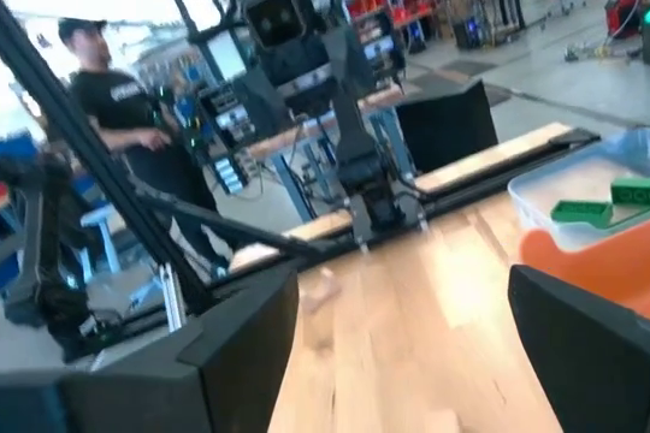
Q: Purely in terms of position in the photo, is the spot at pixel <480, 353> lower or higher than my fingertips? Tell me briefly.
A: In the photo, the spot at pixel <480, 353> appears lower than the fingertips.
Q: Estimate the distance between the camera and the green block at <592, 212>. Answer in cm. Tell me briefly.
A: Close to 47 cm.
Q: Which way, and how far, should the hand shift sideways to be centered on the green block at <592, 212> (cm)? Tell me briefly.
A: About 26 cm to the right, I think.
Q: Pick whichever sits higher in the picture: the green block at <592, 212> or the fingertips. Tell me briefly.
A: In the picture, the green block at <592, 212> appears higher than the fingertips.
